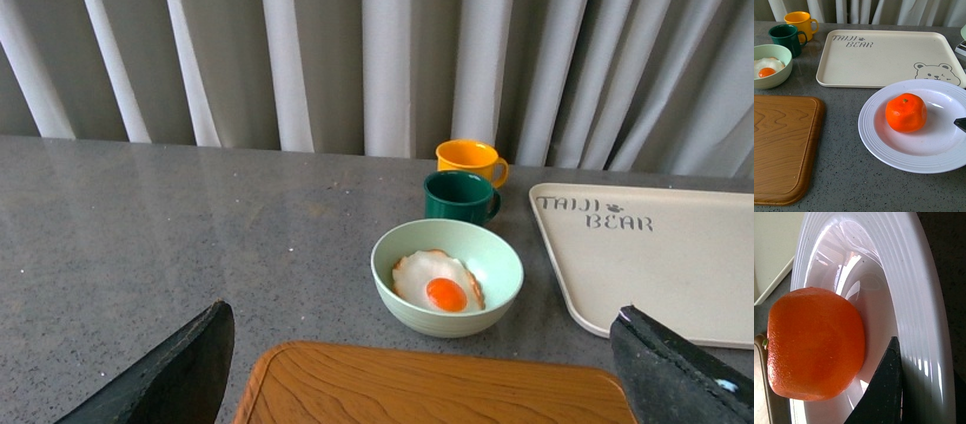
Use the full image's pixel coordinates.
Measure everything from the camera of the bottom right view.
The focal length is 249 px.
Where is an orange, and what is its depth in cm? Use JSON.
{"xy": [815, 344], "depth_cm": 14.1}
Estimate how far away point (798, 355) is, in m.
0.138
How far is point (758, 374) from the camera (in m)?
0.319
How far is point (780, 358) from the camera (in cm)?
13.8
